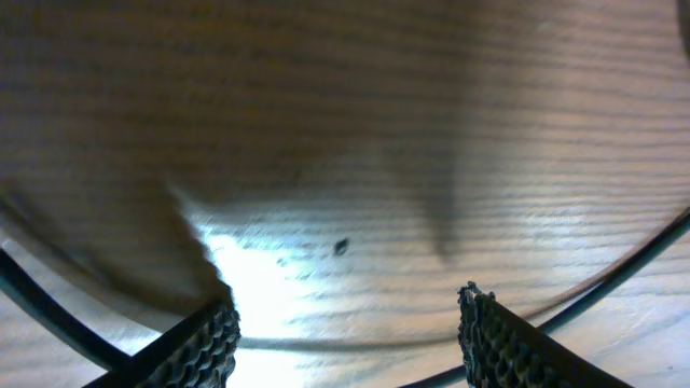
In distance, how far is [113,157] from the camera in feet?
0.232

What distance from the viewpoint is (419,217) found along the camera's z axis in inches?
3.97

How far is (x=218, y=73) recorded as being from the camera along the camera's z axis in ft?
0.227

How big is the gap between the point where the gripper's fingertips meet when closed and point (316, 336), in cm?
2.1

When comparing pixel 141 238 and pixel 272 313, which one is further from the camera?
pixel 272 313

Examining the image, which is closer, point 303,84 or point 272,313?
point 303,84

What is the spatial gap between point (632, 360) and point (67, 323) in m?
0.254

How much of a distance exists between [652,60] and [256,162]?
11.4 centimetres

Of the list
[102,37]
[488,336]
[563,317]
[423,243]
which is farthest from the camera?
[563,317]

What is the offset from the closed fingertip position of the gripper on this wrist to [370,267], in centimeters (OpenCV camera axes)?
(0.8, -1.2, 0.9)

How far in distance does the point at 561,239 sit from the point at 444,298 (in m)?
0.048

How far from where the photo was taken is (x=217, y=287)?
0.302 feet

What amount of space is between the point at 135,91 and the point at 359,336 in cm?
9.5

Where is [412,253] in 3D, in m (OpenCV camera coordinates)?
(0.020, 0.018, 0.107)

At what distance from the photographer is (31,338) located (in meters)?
0.084

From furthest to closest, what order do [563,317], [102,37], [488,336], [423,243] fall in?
[563,317], [423,243], [488,336], [102,37]

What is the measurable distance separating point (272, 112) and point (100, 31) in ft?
0.108

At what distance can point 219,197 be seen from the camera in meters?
0.081

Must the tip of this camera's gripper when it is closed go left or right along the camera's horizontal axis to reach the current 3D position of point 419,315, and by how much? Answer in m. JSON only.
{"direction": "right", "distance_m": 0.026}

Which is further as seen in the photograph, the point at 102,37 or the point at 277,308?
the point at 277,308

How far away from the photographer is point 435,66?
81 mm

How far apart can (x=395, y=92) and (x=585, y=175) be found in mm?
76

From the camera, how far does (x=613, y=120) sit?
0.106 metres

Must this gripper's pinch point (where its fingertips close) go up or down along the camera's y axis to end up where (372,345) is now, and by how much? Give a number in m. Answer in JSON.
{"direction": "down", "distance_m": 0.019}

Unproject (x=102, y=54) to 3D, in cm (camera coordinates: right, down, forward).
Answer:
(-4.4, -2.5, 6.2)

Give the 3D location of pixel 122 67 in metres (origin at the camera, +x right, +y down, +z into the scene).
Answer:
(-0.042, -0.024, 0.064)

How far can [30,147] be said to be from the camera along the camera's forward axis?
66 millimetres
